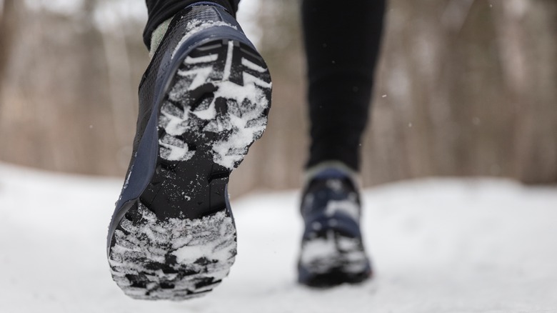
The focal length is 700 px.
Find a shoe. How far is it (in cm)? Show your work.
Position in the image: (188, 157)
Endpoints: (156, 299), (220, 7)
Size in pixels = √((220 − 156)² + (299 − 7)²) = 299 px
Real size ≈ 26.0 cm
Distance = focal length × real size ÷ size in pixels = 700 × 26.0 ÷ 299 = 60.9 cm
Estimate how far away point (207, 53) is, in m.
0.563
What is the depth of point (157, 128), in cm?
58.2
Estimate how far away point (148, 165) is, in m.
0.606
